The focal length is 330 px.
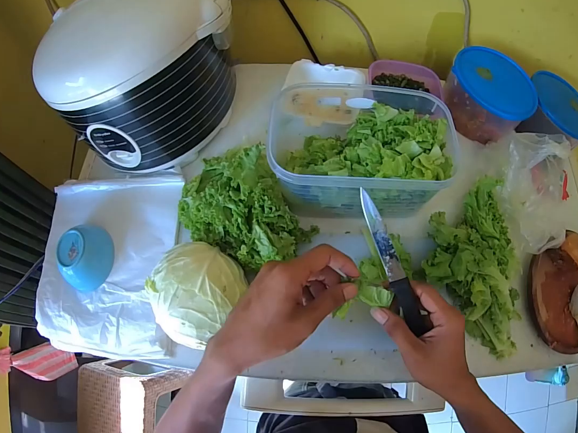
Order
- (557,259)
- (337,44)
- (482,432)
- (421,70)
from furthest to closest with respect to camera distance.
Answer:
1. (337,44)
2. (421,70)
3. (557,259)
4. (482,432)

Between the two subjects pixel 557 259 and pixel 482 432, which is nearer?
pixel 482 432

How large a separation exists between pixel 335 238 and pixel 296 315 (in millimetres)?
177

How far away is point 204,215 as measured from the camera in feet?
1.222

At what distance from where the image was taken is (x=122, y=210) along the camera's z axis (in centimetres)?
44.5

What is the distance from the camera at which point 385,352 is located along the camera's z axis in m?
0.374

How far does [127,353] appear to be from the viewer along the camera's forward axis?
1.233 feet

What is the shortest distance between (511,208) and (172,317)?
0.429m

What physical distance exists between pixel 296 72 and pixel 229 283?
0.348m

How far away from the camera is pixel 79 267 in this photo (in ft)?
1.330

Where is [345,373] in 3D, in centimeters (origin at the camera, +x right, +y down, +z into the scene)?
(6.8, 19.4, 36.9)

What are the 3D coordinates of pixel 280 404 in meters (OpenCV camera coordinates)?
(-0.015, 0.244, 0.380)

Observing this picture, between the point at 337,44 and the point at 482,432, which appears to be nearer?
the point at 482,432

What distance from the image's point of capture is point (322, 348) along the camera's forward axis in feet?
1.247

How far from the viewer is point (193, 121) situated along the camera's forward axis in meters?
0.409

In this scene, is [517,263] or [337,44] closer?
[517,263]

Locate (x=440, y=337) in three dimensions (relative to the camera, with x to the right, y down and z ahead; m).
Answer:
(0.143, 0.114, 0.275)

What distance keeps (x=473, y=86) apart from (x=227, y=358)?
0.474 meters

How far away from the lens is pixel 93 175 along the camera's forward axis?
1.615ft

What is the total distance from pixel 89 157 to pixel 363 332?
1.711ft

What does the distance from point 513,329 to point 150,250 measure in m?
0.526

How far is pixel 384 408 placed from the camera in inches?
14.38

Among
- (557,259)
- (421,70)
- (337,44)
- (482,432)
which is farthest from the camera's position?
(337,44)
